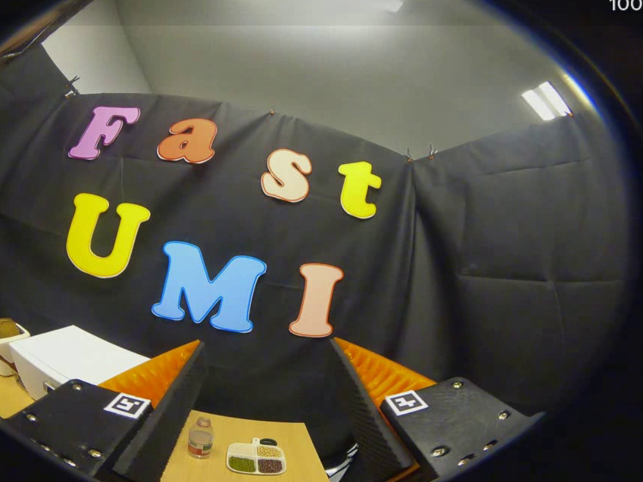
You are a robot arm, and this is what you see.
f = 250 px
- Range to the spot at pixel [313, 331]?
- 74.5 centimeters
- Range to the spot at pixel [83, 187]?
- 51.6 centimeters
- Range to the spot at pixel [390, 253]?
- 88.9 centimeters
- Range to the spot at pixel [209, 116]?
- 75.6 centimeters
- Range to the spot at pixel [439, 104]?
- 174.2 centimeters
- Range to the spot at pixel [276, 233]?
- 76.9 centimeters
